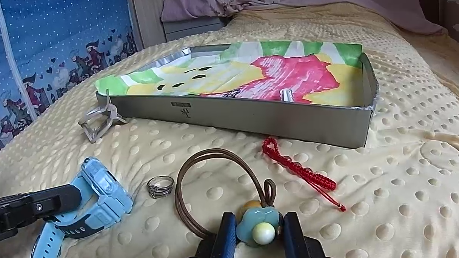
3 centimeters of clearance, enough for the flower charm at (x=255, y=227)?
yes
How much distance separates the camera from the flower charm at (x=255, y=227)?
approximately 4.3 inches
